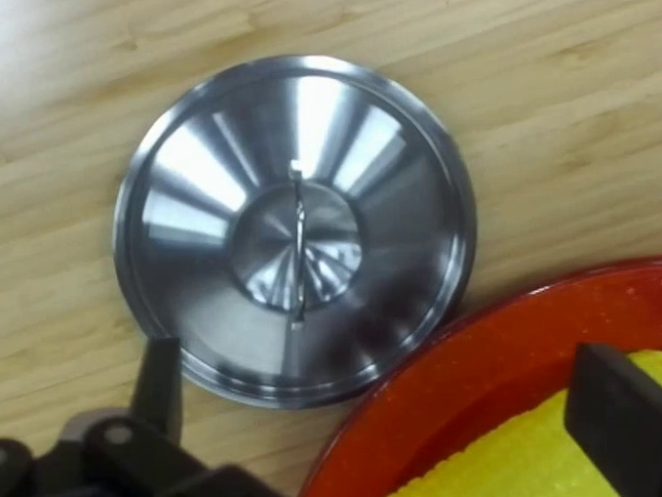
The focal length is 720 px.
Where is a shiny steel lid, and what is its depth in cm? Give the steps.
Pixel: (297, 224)
Edge pixels: (175, 104), (411, 350)
Apparent size = √((411 - 175)² + (350 - 104)²) = 341 px
Physical size ≈ 12.1 cm
Distance from the camera = focal length × physical size / apparent size = 720 × 12.1 / 341 = 25.5 cm
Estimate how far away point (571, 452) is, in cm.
24.8
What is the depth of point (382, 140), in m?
0.237
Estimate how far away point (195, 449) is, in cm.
28.2
